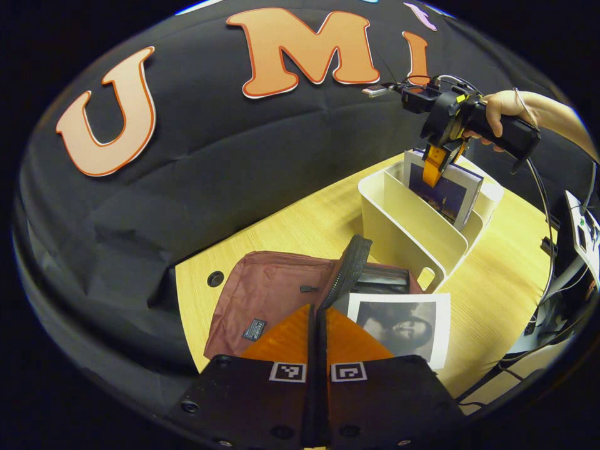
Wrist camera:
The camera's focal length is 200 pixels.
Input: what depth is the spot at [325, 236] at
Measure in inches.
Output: 21.4 inches
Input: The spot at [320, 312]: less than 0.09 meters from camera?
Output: no
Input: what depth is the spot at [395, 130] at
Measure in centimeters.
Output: 58.9 centimeters
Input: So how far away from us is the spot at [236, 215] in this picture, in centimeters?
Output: 54.4 centimeters
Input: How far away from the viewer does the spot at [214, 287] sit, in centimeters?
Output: 48.8 centimeters
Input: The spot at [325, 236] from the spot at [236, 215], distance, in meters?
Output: 0.259 meters
